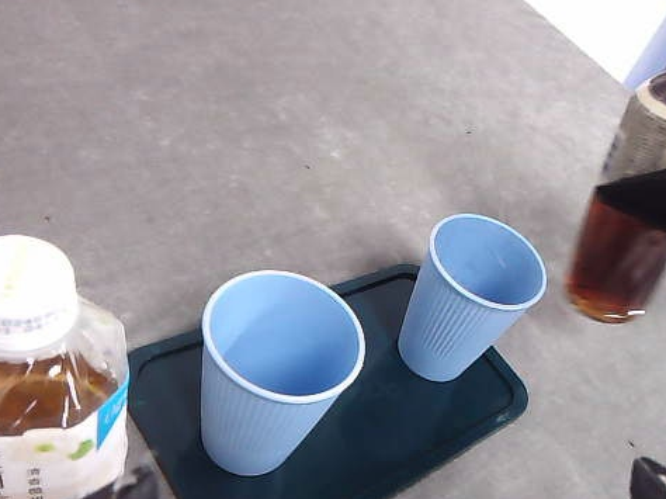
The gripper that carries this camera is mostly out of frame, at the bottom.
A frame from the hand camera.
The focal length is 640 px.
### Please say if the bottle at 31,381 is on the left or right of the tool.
The bottle at 31,381? left.

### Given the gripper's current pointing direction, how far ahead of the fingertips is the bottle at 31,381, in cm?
7.2 centimetres ahead.

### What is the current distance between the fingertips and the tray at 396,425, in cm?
Looks like 32.9 centimetres.

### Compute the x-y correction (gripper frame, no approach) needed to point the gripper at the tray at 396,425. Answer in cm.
Move the gripper 0.1 centimetres to the left and 15.1 centimetres down.

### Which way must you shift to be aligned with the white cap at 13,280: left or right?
Left, judging by the image.

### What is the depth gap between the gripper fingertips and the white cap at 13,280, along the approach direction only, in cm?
The white cap at 13,280: 6.8 centimetres.

